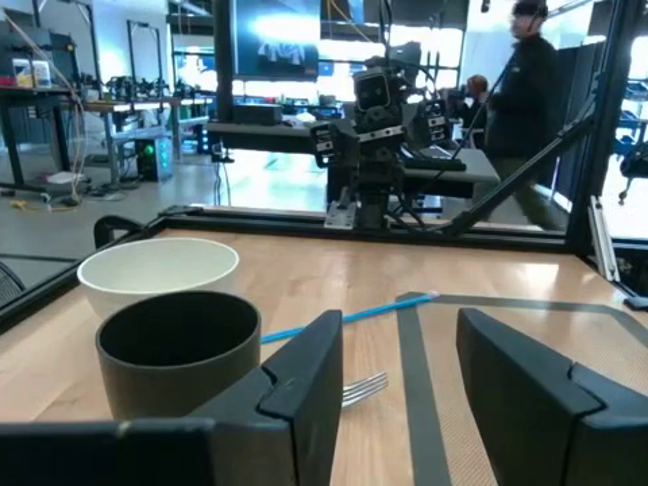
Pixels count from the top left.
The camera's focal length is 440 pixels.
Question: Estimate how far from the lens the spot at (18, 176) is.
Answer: Approximately 4.35 metres.

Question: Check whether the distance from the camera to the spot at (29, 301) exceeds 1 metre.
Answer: No.

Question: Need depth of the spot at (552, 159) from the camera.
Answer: Approximately 0.69 metres.

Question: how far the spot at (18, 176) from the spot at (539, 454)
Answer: Approximately 5.23 metres.

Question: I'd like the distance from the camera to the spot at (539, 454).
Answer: Approximately 0.07 metres.

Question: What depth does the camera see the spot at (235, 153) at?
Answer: Approximately 1.24 metres.

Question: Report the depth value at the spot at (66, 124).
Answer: Approximately 4.73 metres.

